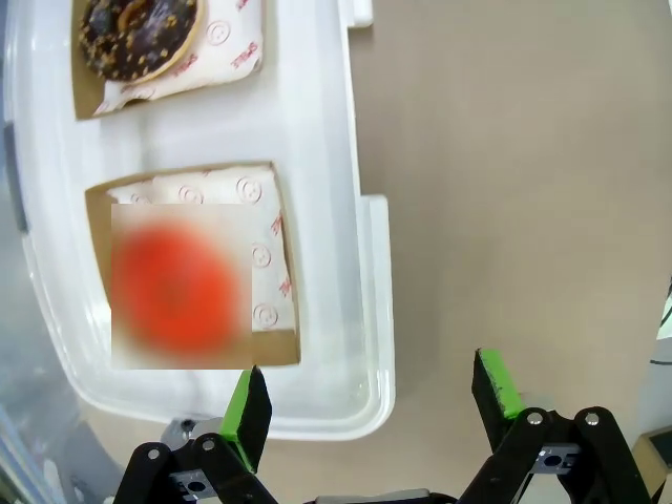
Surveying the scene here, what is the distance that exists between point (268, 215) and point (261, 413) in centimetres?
14.0

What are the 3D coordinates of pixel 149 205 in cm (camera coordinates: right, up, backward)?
(-12.8, 3.6, -24.0)

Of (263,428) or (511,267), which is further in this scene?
(511,267)

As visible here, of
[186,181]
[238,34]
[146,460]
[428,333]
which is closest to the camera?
[146,460]

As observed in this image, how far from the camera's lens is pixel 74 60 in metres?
0.19

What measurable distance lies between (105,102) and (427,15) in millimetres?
219

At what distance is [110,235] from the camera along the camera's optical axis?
0.24m

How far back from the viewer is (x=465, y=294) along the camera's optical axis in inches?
9.94

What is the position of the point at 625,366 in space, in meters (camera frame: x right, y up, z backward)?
(0.259, -0.098, -0.261)

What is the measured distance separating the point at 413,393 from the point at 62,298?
313mm

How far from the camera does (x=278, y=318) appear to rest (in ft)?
0.86

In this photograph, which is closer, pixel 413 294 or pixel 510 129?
pixel 510 129

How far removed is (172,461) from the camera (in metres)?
0.09

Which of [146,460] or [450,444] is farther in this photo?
[450,444]

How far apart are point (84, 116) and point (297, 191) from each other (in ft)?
0.52

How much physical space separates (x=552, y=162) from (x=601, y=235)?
6.9 centimetres

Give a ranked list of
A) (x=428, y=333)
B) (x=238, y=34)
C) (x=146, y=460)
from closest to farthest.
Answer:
1. (x=146, y=460)
2. (x=238, y=34)
3. (x=428, y=333)

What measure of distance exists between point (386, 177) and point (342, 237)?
0.05 metres

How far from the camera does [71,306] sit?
28.3 centimetres

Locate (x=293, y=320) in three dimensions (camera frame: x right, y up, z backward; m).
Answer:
(-0.029, -0.044, -0.260)

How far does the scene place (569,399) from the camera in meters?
0.27

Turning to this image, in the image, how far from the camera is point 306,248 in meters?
0.25

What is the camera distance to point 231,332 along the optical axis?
25.2cm
